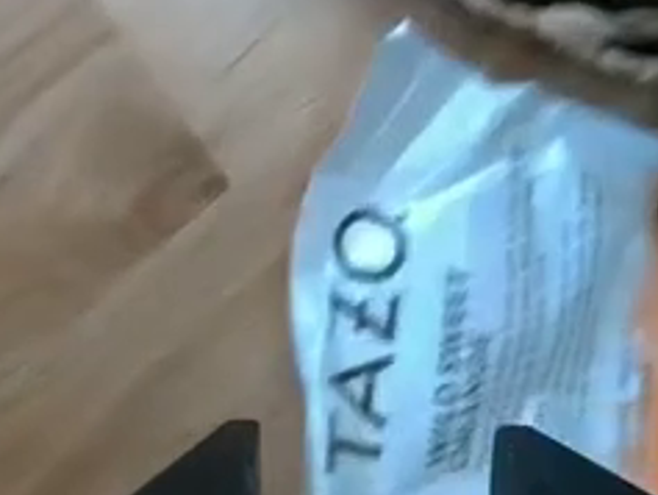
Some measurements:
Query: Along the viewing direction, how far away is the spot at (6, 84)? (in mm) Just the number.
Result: 102
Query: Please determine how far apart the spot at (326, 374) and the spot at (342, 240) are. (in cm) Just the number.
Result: 1.8
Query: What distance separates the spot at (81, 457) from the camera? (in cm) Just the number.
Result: 11.4
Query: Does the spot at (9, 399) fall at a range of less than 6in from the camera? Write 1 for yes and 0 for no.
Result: 1
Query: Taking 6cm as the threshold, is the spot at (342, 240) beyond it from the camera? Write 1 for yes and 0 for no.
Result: 1
